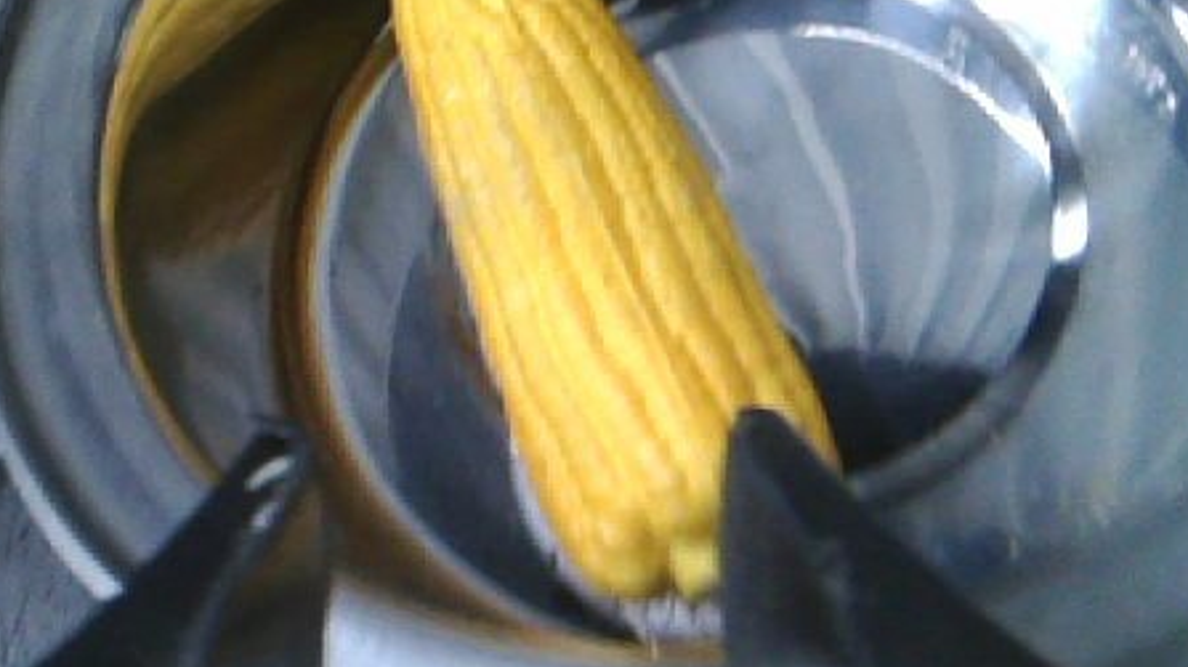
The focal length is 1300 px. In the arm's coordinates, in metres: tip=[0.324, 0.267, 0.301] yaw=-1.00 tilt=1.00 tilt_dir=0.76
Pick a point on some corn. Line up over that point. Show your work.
Corn: at (631, 330)
Spot straight below the gripper: (621, 626)
Offset right in the picture ≈ 0.002 m
Offset up in the picture ≈ 0.045 m
Picture right, in the arm's axes = (cos(yaw), sin(yaw)) = (cos(-1.00), sin(-1.00)) = (0.540, -0.841)
Picture up, in the arm's axes = (-sin(yaw), cos(yaw)) = (0.841, 0.540)
Move = offset right × picture right + offset up × picture up = 0.002 × (0.540, -0.841) + 0.045 × (0.841, 0.540) = (0.039, 0.023) m
Goal = tip + move = (0.324, 0.267) + (0.039, 0.023) = (0.363, 0.290) m
Distance to move = √(0.039² + 0.023²) = 0.045 m
Already lined up (within 0.02 m)? 0.045 ≥ 0.02, so no
